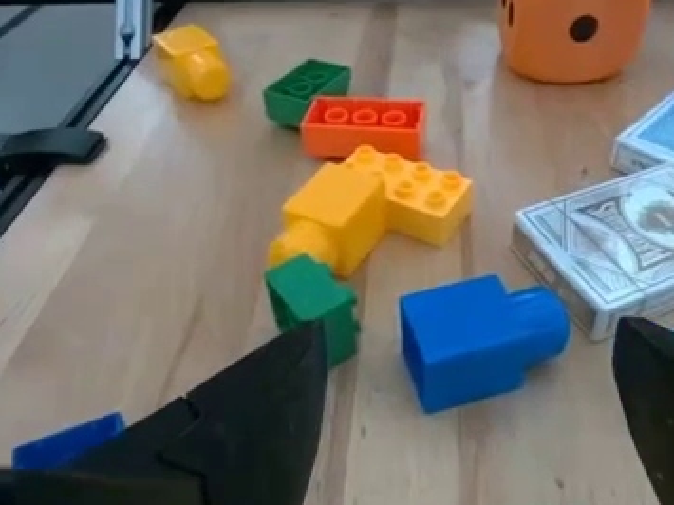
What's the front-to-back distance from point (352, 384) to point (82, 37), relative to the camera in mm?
Estimated 2281mm.
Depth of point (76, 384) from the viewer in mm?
About 248mm.
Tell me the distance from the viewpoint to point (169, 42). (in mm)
403mm or so.
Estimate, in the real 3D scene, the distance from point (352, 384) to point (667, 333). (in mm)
Close to 152mm.
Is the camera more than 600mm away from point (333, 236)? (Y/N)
N
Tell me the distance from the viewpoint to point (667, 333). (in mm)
That's 92mm.
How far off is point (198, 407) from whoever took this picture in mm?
Depth: 74mm.
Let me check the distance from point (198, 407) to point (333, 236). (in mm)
187mm or so.
